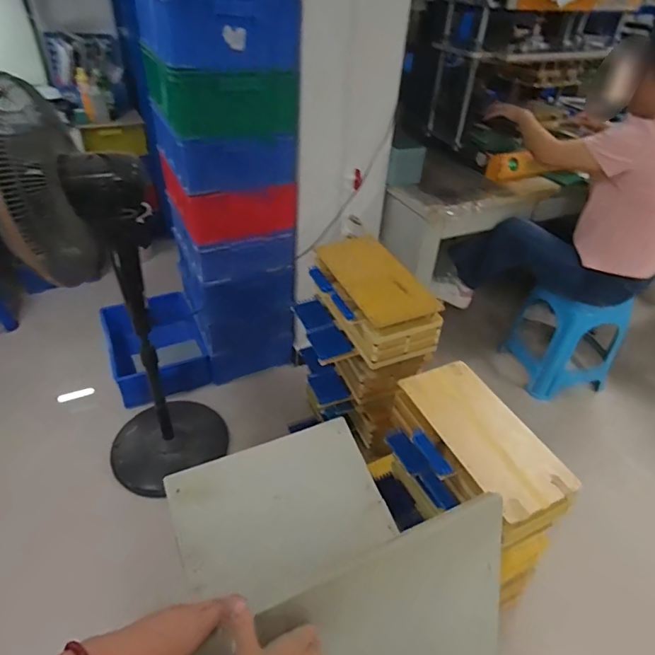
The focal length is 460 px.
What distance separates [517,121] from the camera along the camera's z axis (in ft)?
5.22

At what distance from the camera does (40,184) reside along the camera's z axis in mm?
887

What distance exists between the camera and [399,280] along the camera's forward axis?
1.19 metres

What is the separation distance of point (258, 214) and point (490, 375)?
4.063ft

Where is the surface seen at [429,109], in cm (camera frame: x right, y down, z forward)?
(39.9, -85.8, 181.6)

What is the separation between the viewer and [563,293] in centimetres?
169.4

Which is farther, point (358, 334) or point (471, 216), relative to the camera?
point (471, 216)

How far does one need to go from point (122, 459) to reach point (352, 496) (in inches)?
33.72

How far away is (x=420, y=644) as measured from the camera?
0.61 meters

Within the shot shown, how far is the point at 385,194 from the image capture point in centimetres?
162.9

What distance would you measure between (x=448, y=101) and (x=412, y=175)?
538 mm

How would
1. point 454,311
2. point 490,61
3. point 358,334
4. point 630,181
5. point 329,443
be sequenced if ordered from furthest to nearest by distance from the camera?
1. point 454,311
2. point 490,61
3. point 630,181
4. point 358,334
5. point 329,443

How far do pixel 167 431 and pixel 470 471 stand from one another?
1.02m

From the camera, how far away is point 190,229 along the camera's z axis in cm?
149.7

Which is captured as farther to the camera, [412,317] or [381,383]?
[381,383]

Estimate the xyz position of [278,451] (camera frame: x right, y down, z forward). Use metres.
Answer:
(-0.107, 0.270, 1.005)

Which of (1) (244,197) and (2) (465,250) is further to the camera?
(2) (465,250)

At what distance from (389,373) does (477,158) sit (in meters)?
0.96

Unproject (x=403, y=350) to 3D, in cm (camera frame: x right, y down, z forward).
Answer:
(19.1, 5.8, 115.9)

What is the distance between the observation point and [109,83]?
235.8 centimetres

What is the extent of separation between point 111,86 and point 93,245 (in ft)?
5.60

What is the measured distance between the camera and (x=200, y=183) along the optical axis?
136.1cm

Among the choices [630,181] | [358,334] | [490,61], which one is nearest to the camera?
[358,334]
